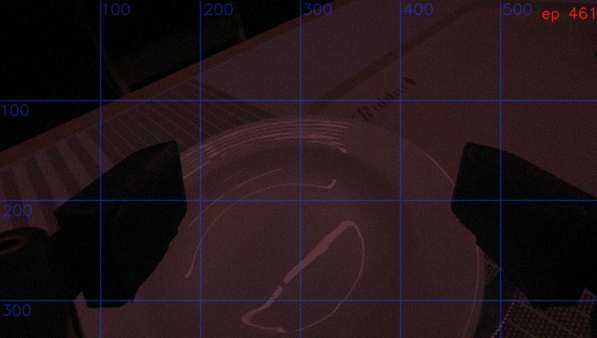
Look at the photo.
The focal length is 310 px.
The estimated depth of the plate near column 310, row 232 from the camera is 19.7 cm.
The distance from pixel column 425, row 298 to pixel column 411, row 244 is 3.0 cm.
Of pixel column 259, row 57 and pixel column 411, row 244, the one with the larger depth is pixel column 259, row 57.
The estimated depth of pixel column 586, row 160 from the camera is 21.0 cm.
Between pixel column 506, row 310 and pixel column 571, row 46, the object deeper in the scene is pixel column 571, row 46.
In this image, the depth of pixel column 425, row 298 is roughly 13.5 cm.
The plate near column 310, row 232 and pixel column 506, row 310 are 10.9 cm apart.
